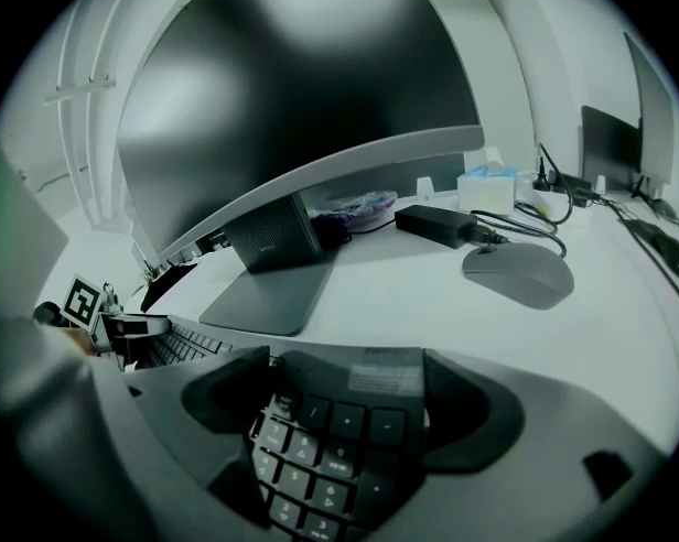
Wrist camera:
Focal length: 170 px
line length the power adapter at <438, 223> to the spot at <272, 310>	238 millimeters
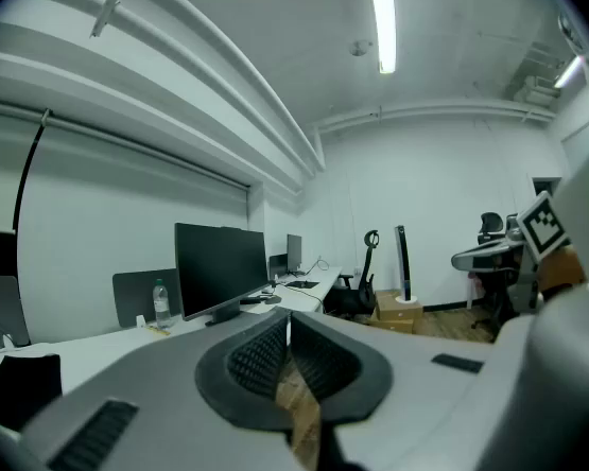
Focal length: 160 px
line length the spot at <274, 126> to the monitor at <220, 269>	2155 millimeters
